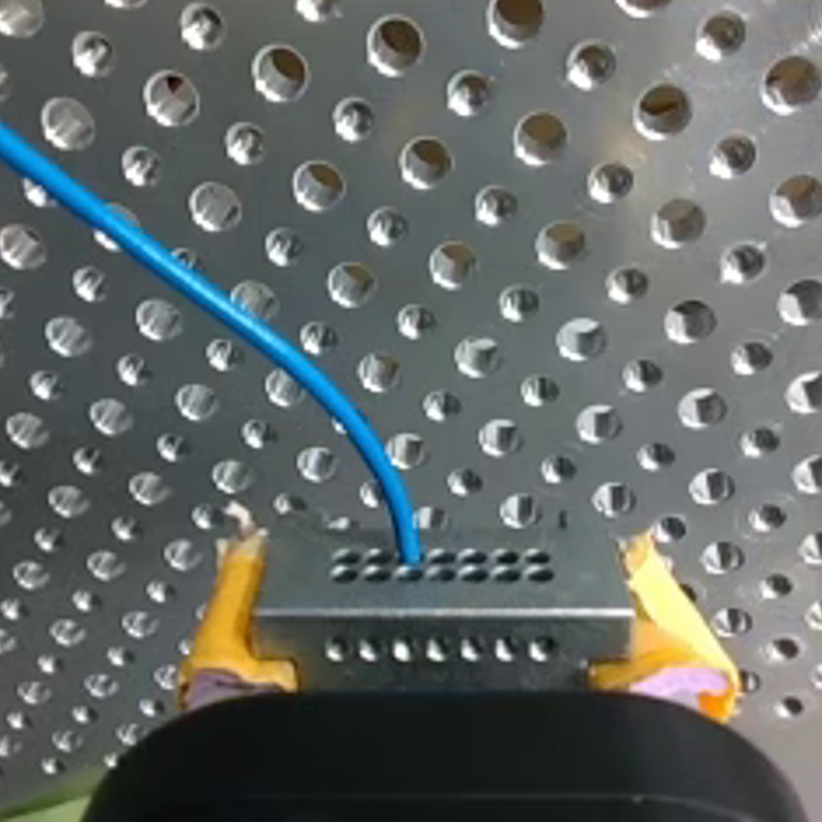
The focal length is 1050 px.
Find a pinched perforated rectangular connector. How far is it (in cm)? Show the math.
Position in the image: (487, 620)
Edges: (257, 604), (631, 613)
Size in pixels = sqrt((631 - 257)**2 + (613 - 604)**2) = 374 px
True size ~ 4.3 cm
Depth = focal length * true size / size in pixels = 1050 * 4.3 / 374 = 12.1 cm
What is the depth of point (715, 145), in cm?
17.7
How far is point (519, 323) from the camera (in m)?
0.201
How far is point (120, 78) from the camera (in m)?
0.181
